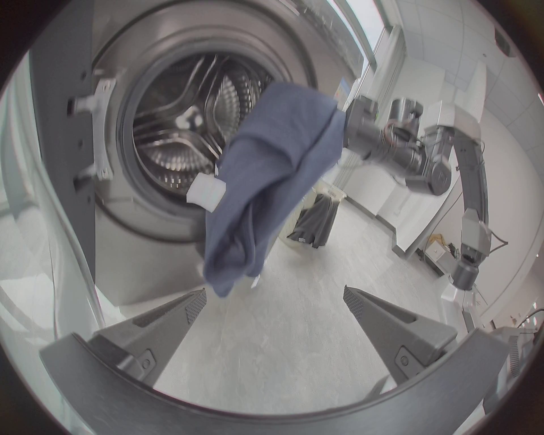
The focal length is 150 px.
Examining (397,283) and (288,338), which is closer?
(288,338)

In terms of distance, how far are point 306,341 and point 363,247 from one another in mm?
1054

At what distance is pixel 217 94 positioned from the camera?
361mm

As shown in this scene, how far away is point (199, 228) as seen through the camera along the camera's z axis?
30.4 centimetres

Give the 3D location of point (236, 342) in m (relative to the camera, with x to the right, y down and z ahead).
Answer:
(-0.105, 0.374, 0.348)

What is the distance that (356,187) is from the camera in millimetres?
2232

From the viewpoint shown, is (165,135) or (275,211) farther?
(165,135)

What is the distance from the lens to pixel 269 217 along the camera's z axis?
6.53 inches

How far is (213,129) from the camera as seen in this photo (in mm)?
429

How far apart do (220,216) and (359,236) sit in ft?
5.086

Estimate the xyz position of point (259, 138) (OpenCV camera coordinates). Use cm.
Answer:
(-1.3, -8.5, 14.8)

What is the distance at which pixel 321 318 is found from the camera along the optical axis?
0.509 metres

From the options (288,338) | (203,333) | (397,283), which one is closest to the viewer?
(203,333)

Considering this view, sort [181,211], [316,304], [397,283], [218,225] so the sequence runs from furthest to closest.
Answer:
[397,283] → [316,304] → [181,211] → [218,225]

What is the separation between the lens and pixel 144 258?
244 millimetres

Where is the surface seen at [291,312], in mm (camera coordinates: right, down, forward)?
(76, 362, 497)

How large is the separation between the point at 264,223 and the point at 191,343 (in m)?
0.425

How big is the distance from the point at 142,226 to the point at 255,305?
43.5cm

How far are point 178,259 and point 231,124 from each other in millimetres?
474

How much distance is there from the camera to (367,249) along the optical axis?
1177 mm

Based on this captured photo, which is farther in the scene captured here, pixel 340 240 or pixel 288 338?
pixel 340 240

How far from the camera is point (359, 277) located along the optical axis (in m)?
0.816

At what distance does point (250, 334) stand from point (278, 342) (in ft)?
0.312
